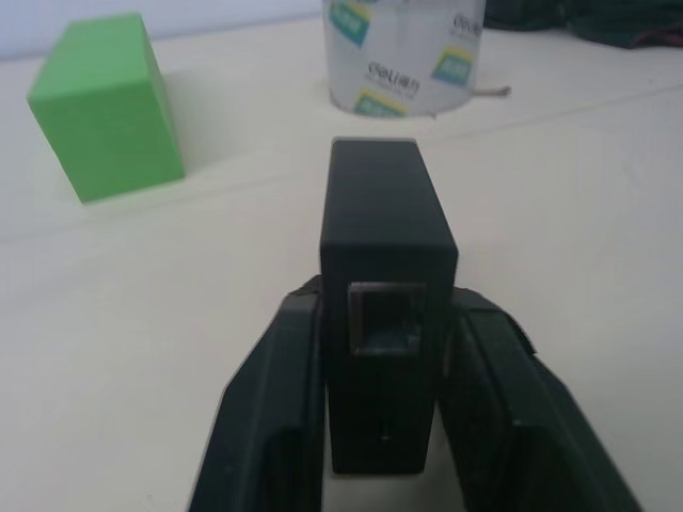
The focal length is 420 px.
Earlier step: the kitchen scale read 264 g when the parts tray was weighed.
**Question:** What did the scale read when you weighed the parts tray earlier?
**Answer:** The scale read 264 g.

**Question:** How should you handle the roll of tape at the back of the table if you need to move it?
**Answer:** Grip it gently by its sides and keep it level so that it doesn't tip or roll away.

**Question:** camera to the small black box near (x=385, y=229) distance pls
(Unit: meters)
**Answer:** 0.071 meters.

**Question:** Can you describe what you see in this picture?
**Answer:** A dark rectangular block is held between two black gripper fingers above a pale surface, with a green block, a round item printed with 'deli' style labels and some dark fabric behind it.

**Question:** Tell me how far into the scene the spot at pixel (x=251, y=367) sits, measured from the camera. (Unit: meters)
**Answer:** 0.064 meters.

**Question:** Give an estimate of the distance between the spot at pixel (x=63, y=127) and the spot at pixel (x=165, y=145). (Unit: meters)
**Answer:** 0.040 meters.

